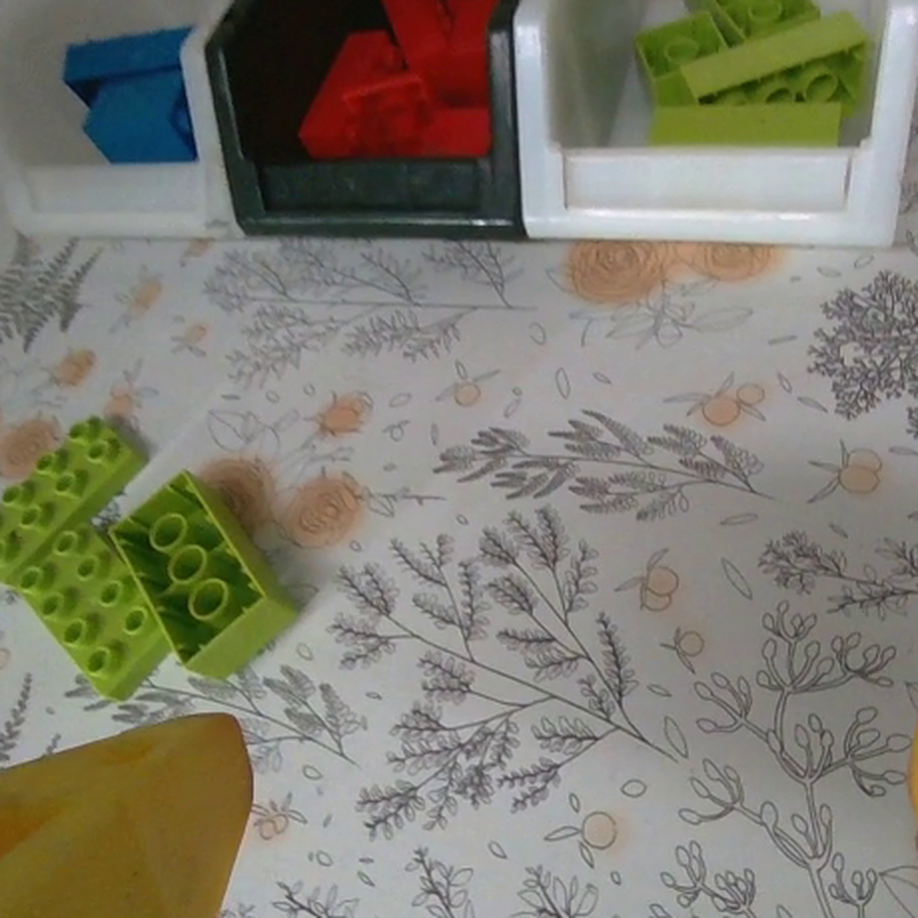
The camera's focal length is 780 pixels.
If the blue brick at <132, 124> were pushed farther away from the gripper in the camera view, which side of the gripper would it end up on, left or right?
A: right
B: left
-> B
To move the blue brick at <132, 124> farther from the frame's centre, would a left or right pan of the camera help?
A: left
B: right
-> B
